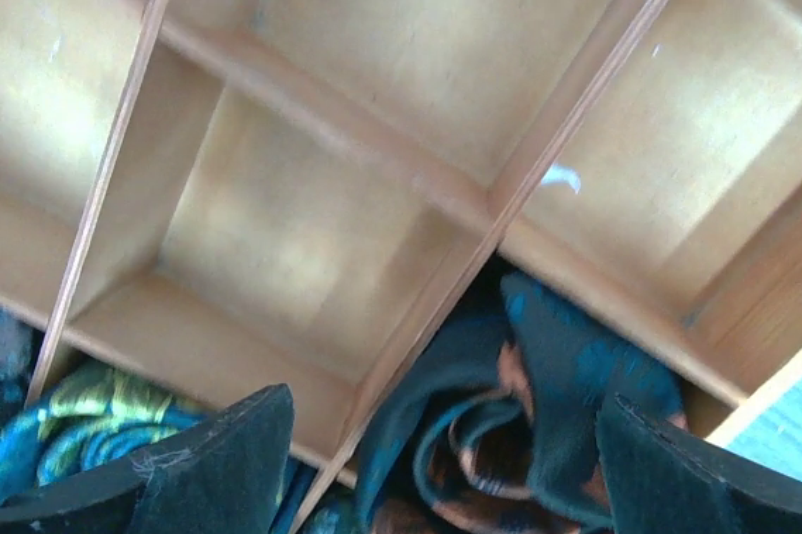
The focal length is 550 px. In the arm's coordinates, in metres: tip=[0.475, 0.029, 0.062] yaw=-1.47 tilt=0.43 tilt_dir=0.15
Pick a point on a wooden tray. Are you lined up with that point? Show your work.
Wooden tray: pixel (258, 190)
Where the gripper would land: (448, 330)
Error right in the image ≈ -0.059 m
Error up in the image ≈ 0.047 m
Image right, in the arm's axes = (cos(yaw), sin(yaw)) = (cos(-1.47), sin(-1.47)) = (0.101, -0.995)
Image up, in the arm's axes = (-sin(yaw), cos(yaw)) = (0.995, 0.101)
Move = error right · image right + error up · image up = -0.059 · (0.101, -0.995) + 0.047 · (0.995, 0.101) = (0.041, 0.063) m
Goal = tip + move = (0.475, 0.029) + (0.041, 0.063) = (0.516, 0.092) m
Distance to move = √(0.041² + 0.063²) = 0.075 m
Lined up (within 0.02 m)? 0.075 ≥ 0.02, so no
